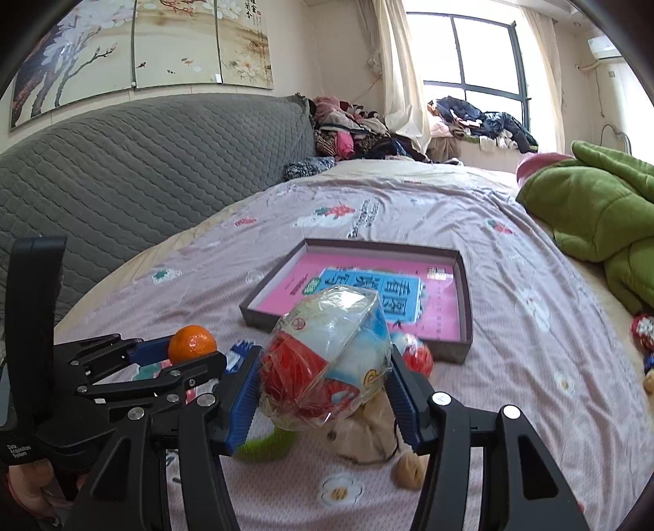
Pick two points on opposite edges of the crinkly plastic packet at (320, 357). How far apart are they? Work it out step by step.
Physical size ≈ 5.4 cm
Opposite edges: (260, 371), (390, 342)
Size in pixels = √((390 − 260)² + (371 − 342)²) = 133 px
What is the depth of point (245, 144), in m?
1.05
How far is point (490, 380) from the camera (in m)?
0.21
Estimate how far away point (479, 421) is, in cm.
6.3
